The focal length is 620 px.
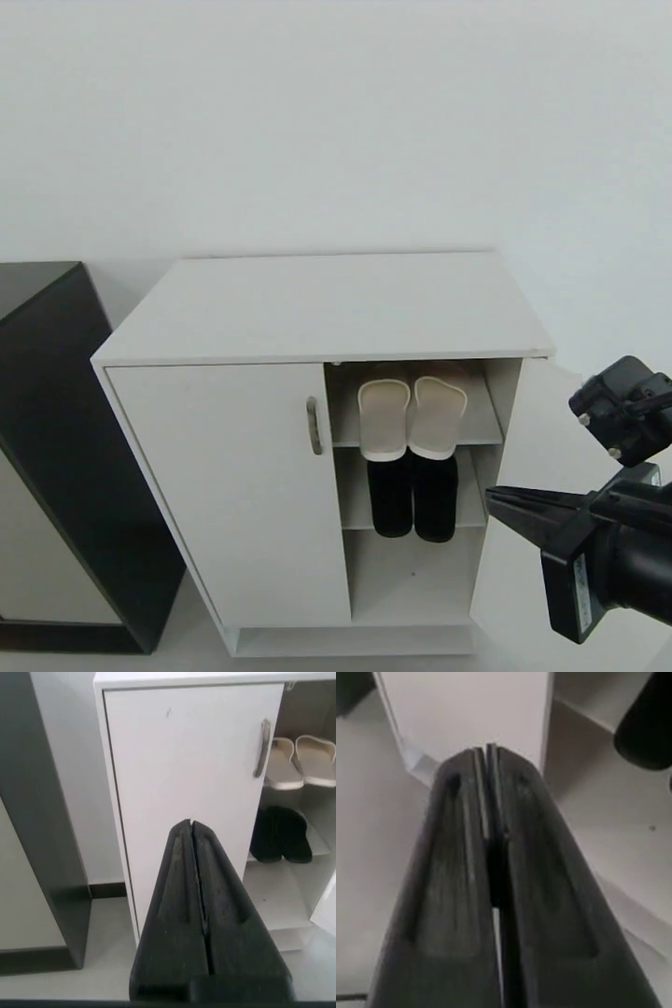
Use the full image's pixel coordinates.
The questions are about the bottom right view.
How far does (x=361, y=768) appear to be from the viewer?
113.4 cm

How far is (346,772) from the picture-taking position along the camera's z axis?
1.135 meters

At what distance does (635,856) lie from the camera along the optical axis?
912mm

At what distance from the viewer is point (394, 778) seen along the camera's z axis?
1125mm
